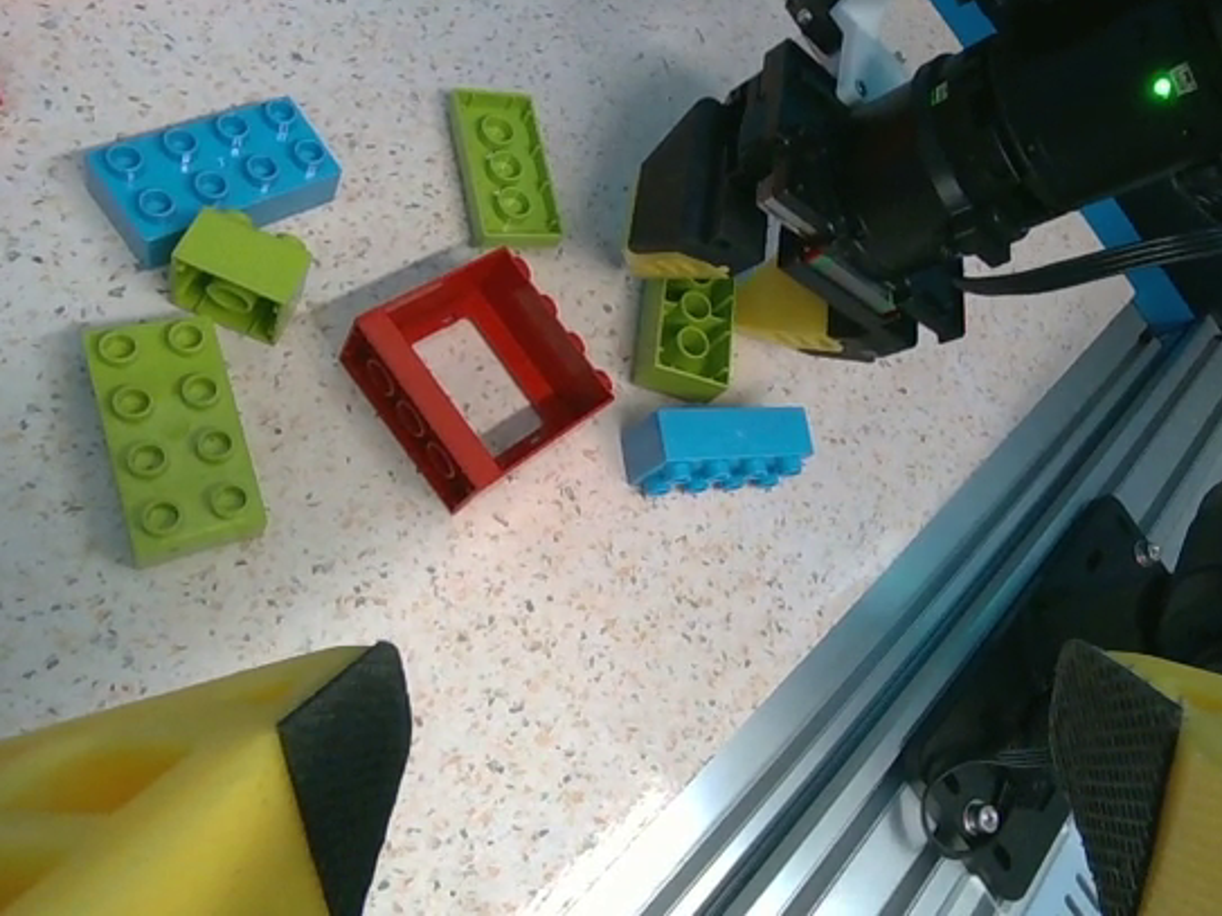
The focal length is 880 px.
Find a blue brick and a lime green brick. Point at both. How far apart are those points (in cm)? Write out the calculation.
Blue brick: pixel (719, 446), depth ≈ 30.8 cm
Lime green brick: pixel (683, 336), depth ≈ 33.1 cm
Difference across the image ≈ 4.2 cm
Depth difference = 33.1 - 30.8 = 2.3 cm
Total distance = √(difference across the image² + depth difference²) = √(4.2² + 2.3²) = 4.8 cm
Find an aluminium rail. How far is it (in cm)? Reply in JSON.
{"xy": [903, 689], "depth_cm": 34.9}
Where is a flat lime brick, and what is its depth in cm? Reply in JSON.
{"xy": [172, 435], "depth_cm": 23.4}
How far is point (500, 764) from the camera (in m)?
0.26
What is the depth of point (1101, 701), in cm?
8.4
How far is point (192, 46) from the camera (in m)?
0.30
